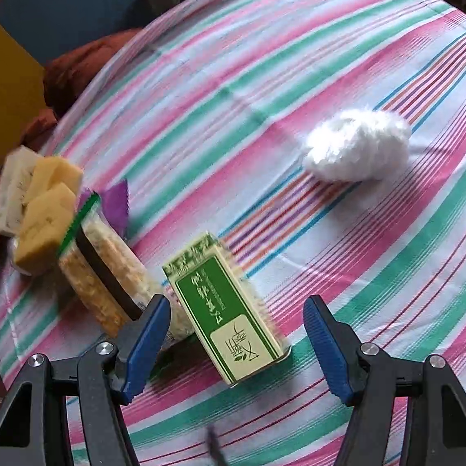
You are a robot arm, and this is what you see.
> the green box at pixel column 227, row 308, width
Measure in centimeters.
3.5cm
